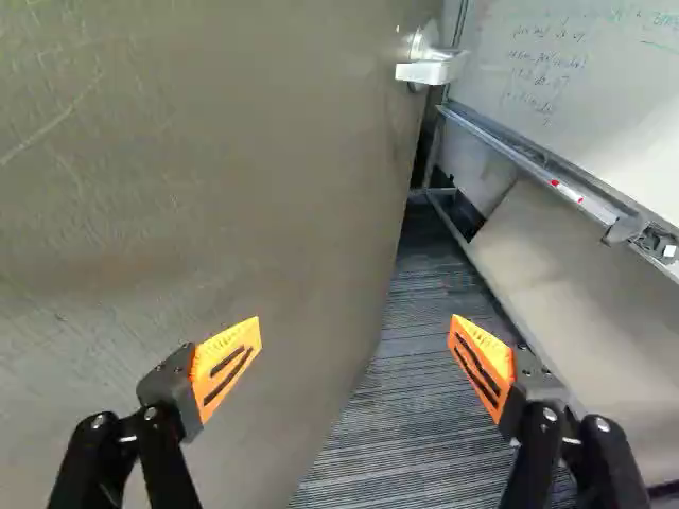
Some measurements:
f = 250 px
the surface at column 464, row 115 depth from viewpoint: 1359mm
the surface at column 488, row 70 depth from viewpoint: 1137mm
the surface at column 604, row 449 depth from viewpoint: 88mm
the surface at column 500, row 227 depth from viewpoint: 1326mm
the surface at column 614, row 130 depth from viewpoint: 666mm
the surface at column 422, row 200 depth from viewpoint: 2007mm
